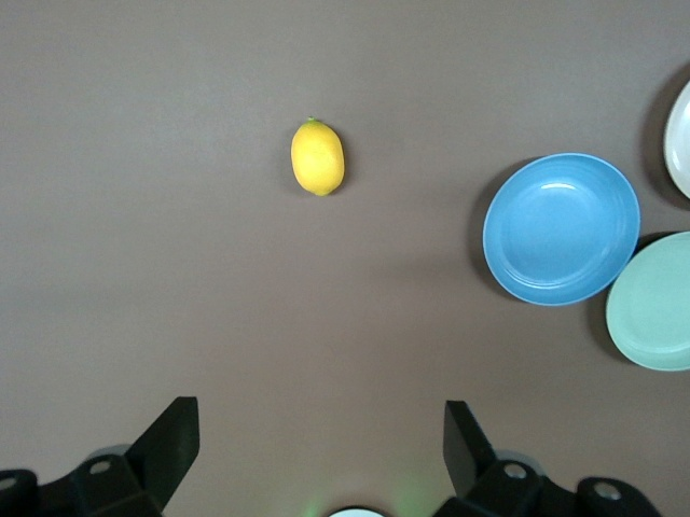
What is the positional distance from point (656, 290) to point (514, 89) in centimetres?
32.6

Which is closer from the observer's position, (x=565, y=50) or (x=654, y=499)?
(x=565, y=50)

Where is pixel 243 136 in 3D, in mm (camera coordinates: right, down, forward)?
(-134, -161, 529)

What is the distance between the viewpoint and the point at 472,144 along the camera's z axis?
52.7 centimetres

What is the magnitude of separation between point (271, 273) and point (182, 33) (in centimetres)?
31.5

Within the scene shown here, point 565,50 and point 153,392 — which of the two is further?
point 153,392

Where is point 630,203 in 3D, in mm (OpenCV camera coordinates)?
(350, -75, 515)

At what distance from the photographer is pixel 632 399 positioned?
1.998 feet

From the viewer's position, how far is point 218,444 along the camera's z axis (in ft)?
2.121

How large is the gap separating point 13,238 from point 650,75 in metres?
0.852

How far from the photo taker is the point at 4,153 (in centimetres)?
54.1

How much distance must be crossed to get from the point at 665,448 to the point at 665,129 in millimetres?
470

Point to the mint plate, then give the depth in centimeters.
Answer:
[658, 307], 55.8 centimeters

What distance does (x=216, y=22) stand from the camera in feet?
1.629

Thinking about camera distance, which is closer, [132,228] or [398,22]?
[398,22]

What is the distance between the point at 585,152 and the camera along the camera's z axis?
52.5 centimetres

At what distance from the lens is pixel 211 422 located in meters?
0.637

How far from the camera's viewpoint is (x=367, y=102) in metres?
0.516
